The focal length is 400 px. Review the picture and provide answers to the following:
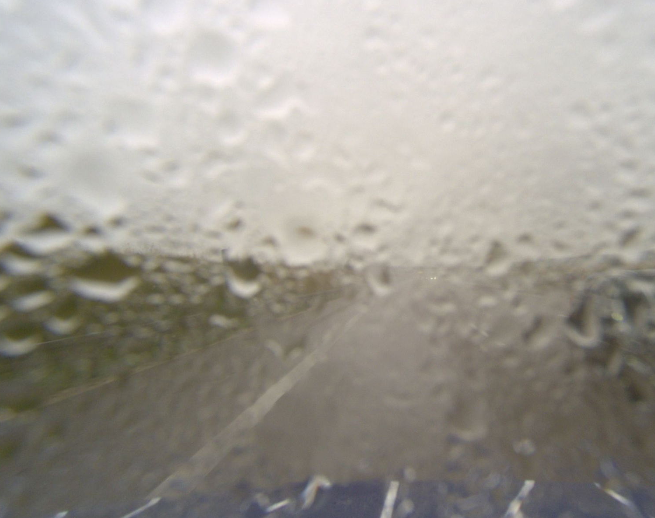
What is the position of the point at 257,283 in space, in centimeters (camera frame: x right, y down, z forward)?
(-444, 176, 2903)

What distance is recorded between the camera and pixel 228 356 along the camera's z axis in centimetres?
913

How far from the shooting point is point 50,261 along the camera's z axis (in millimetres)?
15407

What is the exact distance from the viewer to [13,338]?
10340 mm

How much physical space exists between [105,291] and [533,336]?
13.9 metres

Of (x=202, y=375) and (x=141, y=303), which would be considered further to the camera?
(x=141, y=303)

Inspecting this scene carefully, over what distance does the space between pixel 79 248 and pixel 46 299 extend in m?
4.34

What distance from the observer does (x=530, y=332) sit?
378 inches

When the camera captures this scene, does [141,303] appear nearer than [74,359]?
No

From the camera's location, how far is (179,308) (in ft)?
55.4

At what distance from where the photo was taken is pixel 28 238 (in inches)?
617

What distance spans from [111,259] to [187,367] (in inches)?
468

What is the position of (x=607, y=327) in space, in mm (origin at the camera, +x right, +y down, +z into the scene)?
(5349, 1294, 6691)

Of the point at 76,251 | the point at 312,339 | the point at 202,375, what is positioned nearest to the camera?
the point at 202,375

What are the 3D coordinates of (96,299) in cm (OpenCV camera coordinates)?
(-707, 133, 1414)

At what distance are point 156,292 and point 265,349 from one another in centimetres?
928

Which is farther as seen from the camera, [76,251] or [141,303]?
[76,251]

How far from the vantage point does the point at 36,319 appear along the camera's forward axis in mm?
10584

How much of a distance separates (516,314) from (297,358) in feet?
23.2

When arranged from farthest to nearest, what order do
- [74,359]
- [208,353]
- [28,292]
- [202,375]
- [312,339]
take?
[28,292], [312,339], [208,353], [202,375], [74,359]

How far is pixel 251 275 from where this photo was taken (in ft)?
97.8

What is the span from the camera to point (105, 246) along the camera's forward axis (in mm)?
19206

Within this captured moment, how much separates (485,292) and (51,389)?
18.3 m
